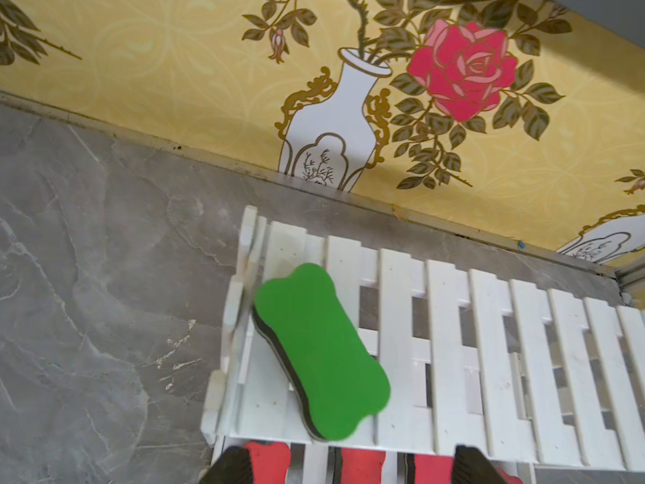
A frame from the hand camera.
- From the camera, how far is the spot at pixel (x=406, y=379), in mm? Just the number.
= 178
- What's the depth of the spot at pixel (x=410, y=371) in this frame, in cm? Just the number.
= 18.0
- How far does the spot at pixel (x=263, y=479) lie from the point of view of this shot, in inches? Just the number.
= 9.9
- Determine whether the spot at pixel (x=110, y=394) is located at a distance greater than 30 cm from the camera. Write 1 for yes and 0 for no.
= 1
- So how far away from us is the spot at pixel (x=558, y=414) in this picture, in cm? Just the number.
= 19.1
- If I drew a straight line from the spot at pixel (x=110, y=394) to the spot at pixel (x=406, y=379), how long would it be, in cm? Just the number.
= 34.4
